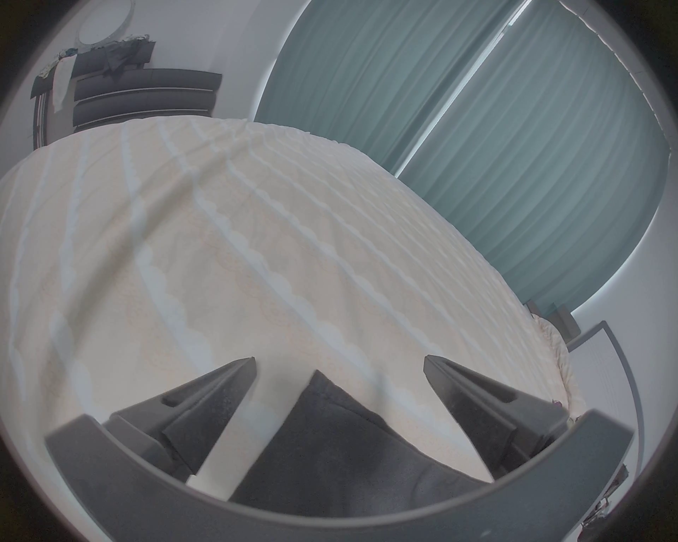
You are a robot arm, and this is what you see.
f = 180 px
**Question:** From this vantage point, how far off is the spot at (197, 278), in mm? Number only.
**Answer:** 112

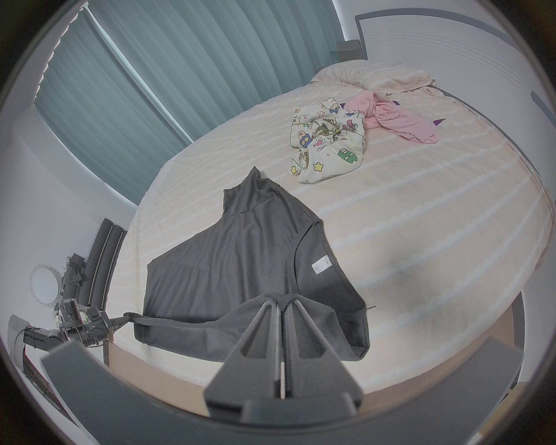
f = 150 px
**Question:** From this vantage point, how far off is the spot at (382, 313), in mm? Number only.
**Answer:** 174

